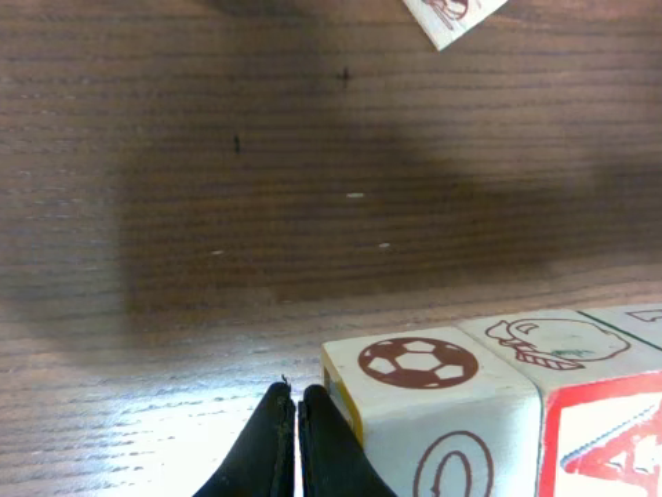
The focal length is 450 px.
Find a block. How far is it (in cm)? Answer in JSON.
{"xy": [439, 406], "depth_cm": 7.4}
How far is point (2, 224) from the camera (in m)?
0.12
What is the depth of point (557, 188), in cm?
15.0
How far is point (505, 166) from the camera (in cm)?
14.6
